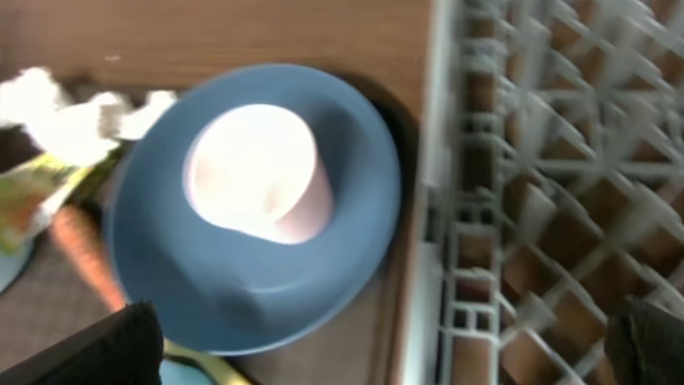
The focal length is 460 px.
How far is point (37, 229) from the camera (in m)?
0.343
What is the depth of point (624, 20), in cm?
34.5
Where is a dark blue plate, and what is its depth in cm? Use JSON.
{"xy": [244, 292], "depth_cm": 32.3}
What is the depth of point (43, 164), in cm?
36.9
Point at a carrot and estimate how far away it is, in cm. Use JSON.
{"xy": [75, 231], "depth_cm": 33.9}
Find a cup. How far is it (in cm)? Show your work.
Location: (257, 188)
Edges: (245, 233), (280, 107)
Span in pixels = sqrt((280 - 245)^2 + (233 - 107)^2) = 131 px
True span: about 7.7 cm
Distance from the camera = focal length * true span / span in pixels = 460 * 7.7 / 131 = 27.0 cm
